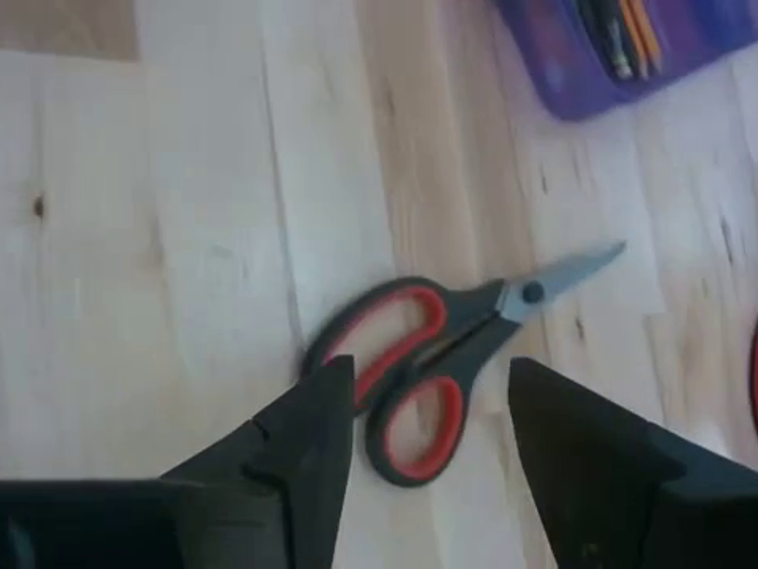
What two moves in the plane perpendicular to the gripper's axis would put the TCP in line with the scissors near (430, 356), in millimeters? Go 7 millimeters to the right and 44 millimeters down.
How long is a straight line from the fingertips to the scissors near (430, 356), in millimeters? Close to 99 millimeters.
